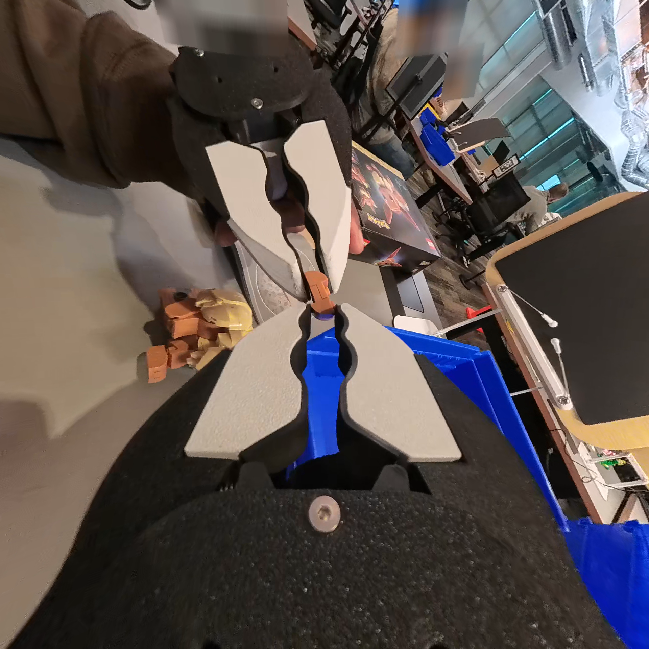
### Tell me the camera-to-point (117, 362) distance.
The distance between the lens and point (117, 362) is 8.6 inches.

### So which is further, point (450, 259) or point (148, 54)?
When point (450, 259) and point (148, 54) are compared by camera distance, the farther is point (450, 259).

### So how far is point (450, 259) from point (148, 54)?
The distance separating point (450, 259) and point (148, 54) is roughly 159.9 inches.

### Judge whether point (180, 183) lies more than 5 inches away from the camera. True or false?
True

